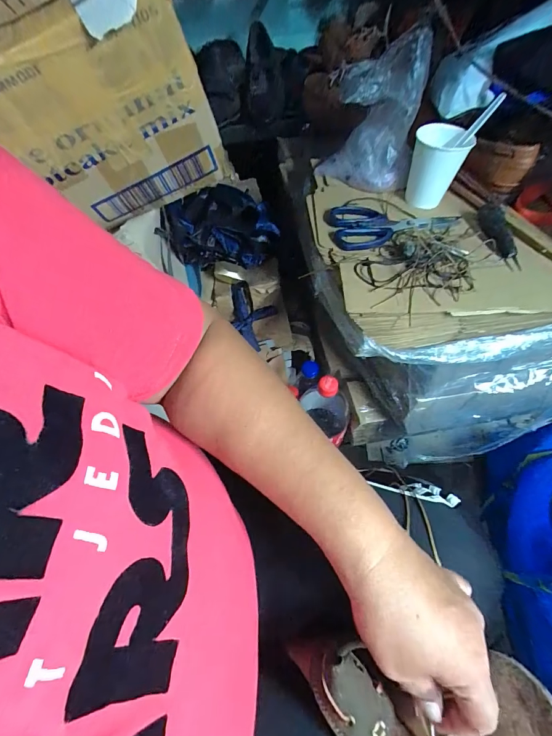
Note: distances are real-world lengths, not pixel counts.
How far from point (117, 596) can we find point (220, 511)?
110 mm

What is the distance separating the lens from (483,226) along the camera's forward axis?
48.7 cm

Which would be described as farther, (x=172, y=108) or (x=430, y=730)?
(x=172, y=108)

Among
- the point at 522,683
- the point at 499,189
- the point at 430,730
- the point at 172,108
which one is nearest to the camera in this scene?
the point at 430,730

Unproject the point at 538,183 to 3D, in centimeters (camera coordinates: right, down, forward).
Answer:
(35.8, -25.2, 48.8)

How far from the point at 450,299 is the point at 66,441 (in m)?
0.410

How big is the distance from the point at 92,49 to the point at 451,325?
0.441 m

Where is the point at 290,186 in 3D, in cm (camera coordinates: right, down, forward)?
(2.6, -32.3, 63.7)

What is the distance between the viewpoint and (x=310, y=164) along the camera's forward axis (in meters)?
0.588

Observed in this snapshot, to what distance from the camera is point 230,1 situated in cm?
62.7

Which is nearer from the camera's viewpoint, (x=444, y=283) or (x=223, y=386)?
(x=223, y=386)

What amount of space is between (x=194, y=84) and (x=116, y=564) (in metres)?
0.426

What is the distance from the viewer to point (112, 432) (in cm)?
16.1

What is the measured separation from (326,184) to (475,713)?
0.583m

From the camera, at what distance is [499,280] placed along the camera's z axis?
17.16 inches

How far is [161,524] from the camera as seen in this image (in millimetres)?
166

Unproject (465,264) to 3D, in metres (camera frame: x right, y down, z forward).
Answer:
(0.238, -0.130, 0.449)

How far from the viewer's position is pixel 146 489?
6.55 inches

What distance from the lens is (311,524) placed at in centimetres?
22.8

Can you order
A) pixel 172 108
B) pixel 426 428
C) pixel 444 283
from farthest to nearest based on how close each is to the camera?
pixel 426 428 > pixel 444 283 > pixel 172 108

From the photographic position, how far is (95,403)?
16.4 cm

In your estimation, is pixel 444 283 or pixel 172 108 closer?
pixel 172 108

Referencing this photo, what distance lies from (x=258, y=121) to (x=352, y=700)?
0.866 m
